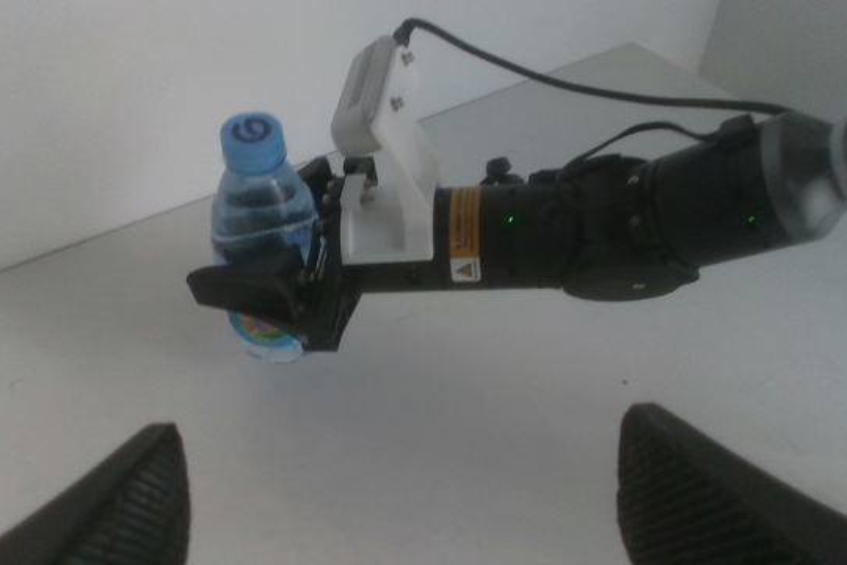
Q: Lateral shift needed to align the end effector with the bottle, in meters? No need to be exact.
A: 0.07 meters left
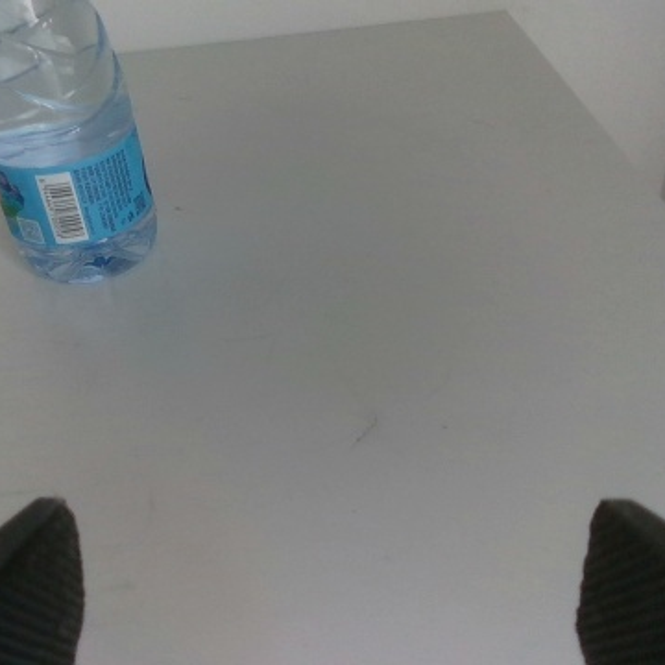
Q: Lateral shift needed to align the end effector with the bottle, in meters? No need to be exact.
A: 0.10 meters left
